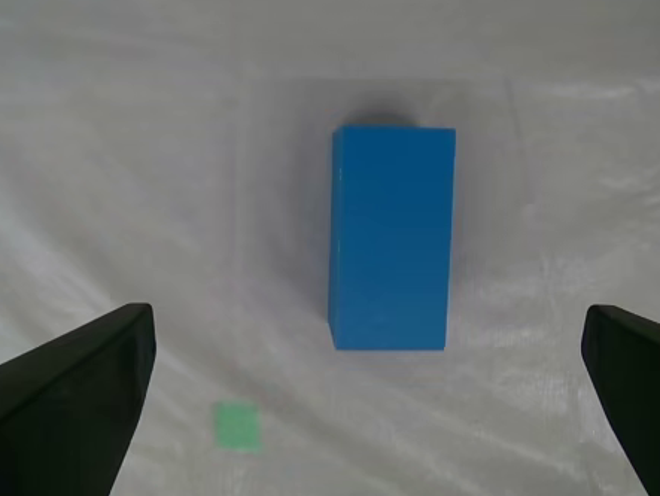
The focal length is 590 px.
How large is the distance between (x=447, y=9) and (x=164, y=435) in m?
0.210

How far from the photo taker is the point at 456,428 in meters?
0.256

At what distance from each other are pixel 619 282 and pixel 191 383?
187 millimetres

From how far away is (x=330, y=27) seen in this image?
0.752 ft

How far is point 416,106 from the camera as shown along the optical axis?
0.773 ft

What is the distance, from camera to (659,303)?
0.256 meters

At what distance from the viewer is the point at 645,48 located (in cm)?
23.9

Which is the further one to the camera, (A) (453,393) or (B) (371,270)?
(A) (453,393)

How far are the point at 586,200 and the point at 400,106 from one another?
0.088 m

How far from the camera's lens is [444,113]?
237 mm

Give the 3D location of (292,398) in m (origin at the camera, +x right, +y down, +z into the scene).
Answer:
(-0.016, 0.064, 0.248)

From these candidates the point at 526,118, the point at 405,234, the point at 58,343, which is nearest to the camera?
the point at 58,343

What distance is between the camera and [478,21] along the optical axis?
0.233 meters

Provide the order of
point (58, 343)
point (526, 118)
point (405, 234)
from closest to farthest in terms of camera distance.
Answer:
point (58, 343) < point (405, 234) < point (526, 118)

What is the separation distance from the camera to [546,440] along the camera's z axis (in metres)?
0.261

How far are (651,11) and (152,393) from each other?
0.850ft

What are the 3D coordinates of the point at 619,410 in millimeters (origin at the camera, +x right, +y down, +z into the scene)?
(47, 26, 96)

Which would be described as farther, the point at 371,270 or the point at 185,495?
the point at 185,495

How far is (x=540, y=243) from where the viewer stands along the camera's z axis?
24.8 centimetres

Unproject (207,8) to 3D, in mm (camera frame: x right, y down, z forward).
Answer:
(-48, -94, 225)

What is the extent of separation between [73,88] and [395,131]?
0.419ft

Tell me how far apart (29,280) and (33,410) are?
18.7cm

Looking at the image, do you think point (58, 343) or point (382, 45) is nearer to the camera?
point (58, 343)
